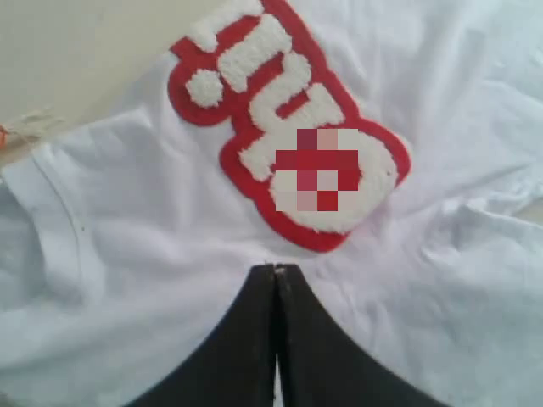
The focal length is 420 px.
Question: Distance from camera to the spot at (103, 40): does it exceed 10 cm?
Options: No | Yes
Answer: Yes

Question: Distance from camera to the spot at (420, 156): does it exceed 12 cm?
Options: No | Yes
Answer: Yes

Question: Distance from camera to the spot at (124, 114): does it exceed 30 cm?
Options: Yes | No
Answer: No

Question: Distance from camera to the spot at (425, 280): does it exceed 20 cm?
Options: Yes | No
Answer: Yes

Question: Distance from camera to the spot at (301, 231): does it exceed 60 cm?
Options: No | Yes
Answer: No

